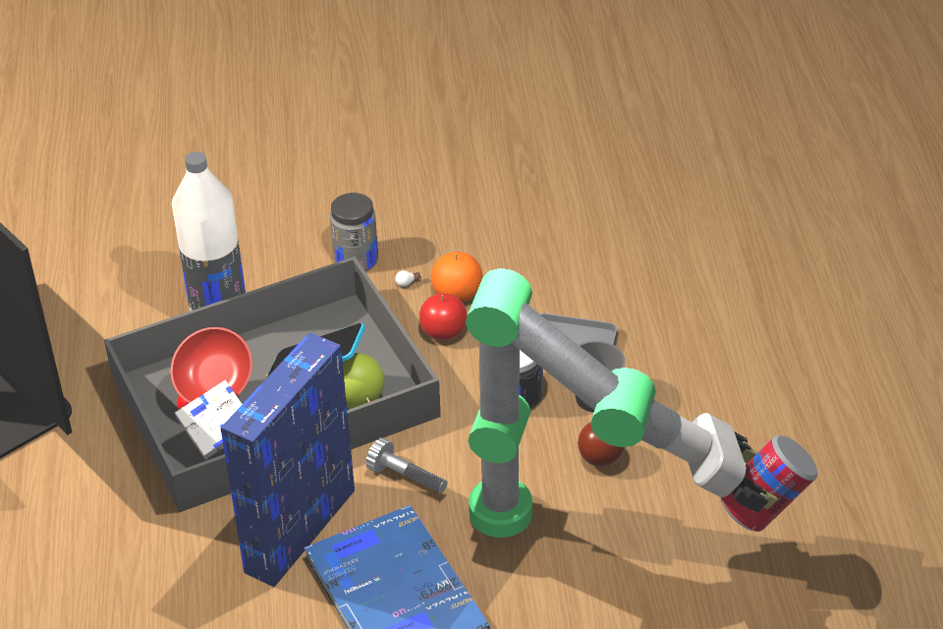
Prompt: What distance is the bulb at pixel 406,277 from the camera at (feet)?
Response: Roughly 9.5 feet.

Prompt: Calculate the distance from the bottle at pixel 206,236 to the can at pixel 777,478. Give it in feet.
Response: I'd say 3.0 feet.

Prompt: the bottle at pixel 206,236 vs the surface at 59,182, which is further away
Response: The surface at 59,182 is deeper.

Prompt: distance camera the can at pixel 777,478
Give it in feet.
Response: The camera is 7.7 feet from the can at pixel 777,478.

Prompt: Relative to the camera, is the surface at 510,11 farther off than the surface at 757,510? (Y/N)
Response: Y

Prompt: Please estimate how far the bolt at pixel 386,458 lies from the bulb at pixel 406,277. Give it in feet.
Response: It's about 1.3 feet.

